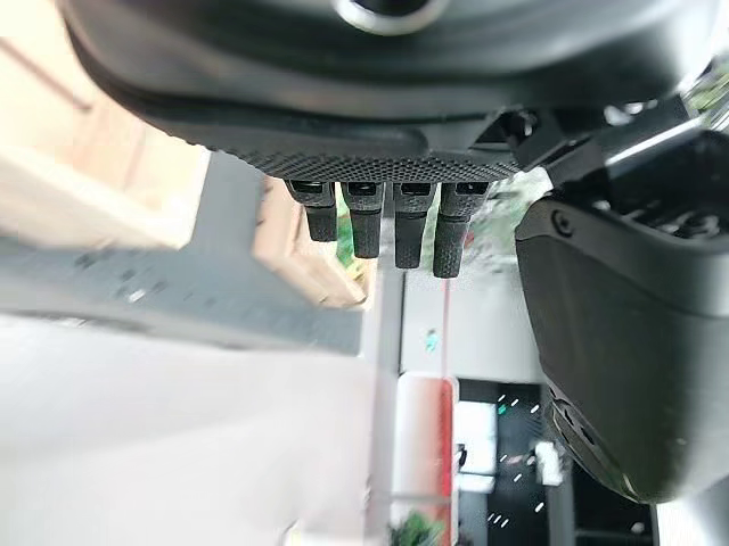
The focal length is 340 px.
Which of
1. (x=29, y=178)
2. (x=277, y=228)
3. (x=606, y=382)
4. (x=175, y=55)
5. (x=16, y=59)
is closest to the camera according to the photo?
(x=175, y=55)

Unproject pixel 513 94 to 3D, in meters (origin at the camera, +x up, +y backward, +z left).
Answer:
(0.026, -0.048, -0.018)

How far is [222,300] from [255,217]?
158 millimetres

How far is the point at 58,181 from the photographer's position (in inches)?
7.89

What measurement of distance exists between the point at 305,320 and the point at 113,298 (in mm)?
467

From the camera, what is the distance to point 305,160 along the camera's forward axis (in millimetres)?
85

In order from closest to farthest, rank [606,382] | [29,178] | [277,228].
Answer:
[606,382] < [29,178] < [277,228]

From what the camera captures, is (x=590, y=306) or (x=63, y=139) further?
(x=63, y=139)

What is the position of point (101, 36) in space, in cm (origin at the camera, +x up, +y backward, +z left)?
(3.3, -4.5, 3.7)

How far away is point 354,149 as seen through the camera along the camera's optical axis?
6.2 centimetres

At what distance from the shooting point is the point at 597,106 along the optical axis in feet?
0.163

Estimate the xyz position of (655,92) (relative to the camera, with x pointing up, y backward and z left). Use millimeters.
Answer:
(26, -47, -36)

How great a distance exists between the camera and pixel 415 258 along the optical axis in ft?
0.616

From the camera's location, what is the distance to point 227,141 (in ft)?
0.198

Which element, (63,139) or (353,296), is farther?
(353,296)

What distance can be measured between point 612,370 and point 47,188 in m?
0.294

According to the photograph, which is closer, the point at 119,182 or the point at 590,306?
the point at 590,306

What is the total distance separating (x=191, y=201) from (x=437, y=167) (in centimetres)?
24.6

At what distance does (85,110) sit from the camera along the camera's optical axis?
309 mm

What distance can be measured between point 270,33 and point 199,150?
287mm

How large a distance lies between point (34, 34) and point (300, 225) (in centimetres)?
35.4

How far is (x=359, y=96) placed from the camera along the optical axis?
0.049 meters

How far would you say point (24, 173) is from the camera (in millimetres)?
194
